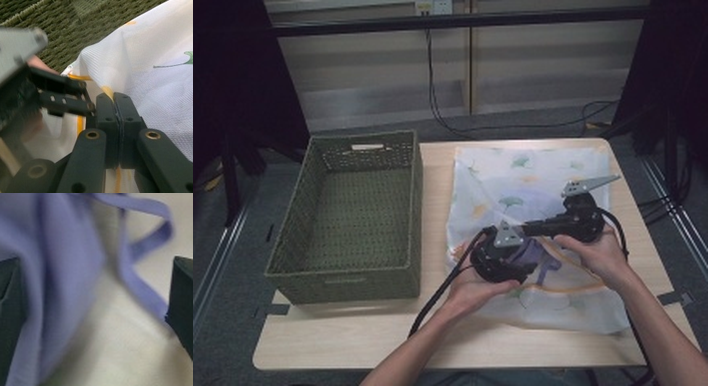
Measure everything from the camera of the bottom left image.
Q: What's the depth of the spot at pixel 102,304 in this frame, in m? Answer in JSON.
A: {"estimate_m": 0.160}
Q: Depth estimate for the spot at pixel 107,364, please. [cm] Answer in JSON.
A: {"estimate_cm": 14.5}
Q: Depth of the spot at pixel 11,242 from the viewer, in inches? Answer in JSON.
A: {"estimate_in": 3.6}
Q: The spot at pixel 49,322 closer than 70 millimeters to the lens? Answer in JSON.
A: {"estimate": false}
